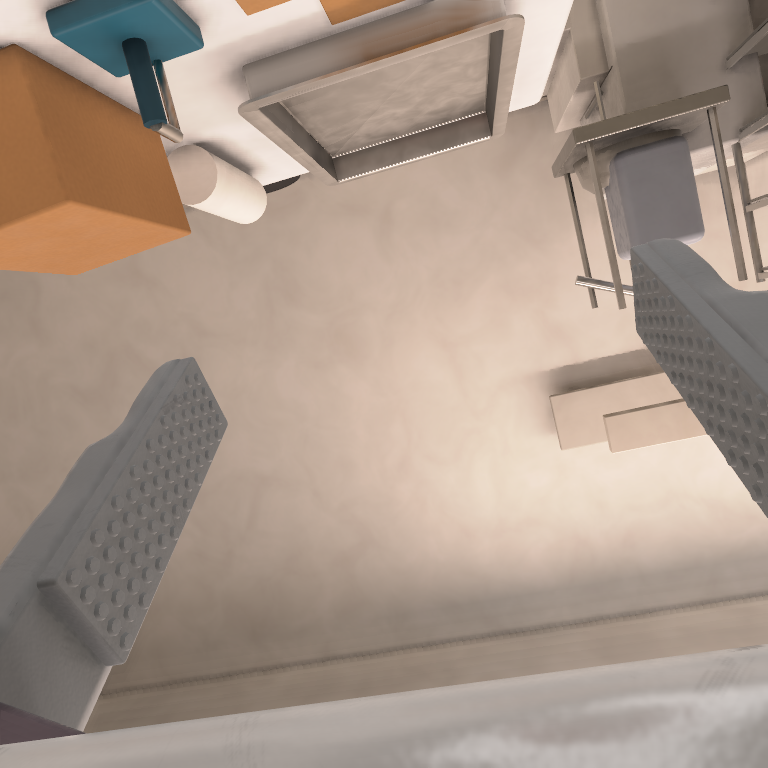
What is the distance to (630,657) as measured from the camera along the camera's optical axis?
3494 mm

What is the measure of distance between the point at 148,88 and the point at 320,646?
13.872 feet

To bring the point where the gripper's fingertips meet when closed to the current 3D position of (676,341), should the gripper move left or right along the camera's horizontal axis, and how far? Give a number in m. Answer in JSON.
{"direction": "right", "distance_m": 0.048}

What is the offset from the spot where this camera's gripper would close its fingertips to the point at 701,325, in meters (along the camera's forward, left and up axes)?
(-0.046, -0.046, 0.000)

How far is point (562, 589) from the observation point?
395.8cm

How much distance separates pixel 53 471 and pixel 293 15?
4465 mm

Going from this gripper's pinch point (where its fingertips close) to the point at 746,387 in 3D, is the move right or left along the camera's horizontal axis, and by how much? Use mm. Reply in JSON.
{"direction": "right", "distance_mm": 46}

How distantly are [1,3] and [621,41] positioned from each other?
2.60m

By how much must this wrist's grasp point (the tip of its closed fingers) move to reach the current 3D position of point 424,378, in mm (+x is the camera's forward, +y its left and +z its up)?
(3764, -258, 26)

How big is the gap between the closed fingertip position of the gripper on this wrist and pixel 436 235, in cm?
376.5

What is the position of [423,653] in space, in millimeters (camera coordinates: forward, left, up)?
(4066, -268, -1826)

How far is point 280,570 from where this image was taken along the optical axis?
423.6 cm

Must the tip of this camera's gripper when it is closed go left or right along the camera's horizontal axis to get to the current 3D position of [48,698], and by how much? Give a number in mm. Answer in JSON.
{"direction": "left", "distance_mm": 56}

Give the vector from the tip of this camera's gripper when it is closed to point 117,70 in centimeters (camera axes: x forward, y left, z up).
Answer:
(56.2, 32.1, 36.0)

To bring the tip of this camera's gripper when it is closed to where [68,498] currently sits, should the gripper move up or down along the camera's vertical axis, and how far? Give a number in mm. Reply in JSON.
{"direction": "down", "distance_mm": 30}

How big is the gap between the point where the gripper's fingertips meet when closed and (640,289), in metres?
0.05

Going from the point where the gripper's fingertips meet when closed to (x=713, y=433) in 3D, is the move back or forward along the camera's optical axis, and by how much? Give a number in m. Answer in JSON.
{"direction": "back", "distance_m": 0.041}

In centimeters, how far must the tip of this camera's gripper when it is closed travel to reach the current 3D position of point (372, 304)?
378.5

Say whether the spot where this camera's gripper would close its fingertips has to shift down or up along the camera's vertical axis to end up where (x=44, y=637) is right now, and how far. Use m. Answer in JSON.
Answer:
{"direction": "down", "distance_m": 0.048}

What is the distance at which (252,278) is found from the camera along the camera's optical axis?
13.092 feet
